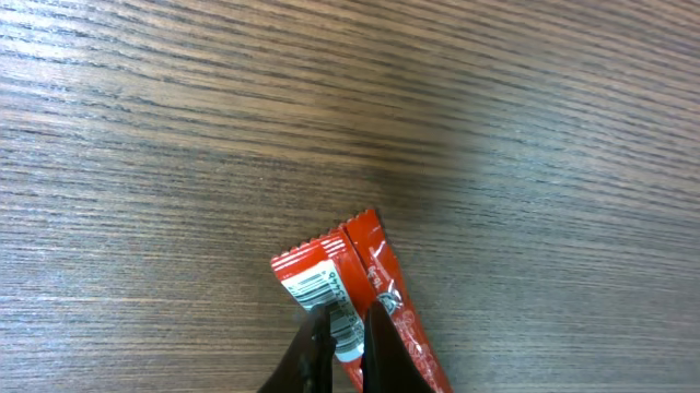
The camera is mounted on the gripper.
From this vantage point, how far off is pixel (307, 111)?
Pixel (307, 111) sits about 9.6 cm away.

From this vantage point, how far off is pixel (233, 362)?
Pixel (233, 362) sits about 11.3 cm away.

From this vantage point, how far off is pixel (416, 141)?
Pixel (416, 141) sits about 10.5 cm away.

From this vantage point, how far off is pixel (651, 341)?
Pixel (651, 341) sits about 15.5 cm away.

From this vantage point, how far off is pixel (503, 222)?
Pixel (503, 222) sits about 12.0 cm away.

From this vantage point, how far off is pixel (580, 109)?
Pixel (580, 109) sits about 11.4 cm away.

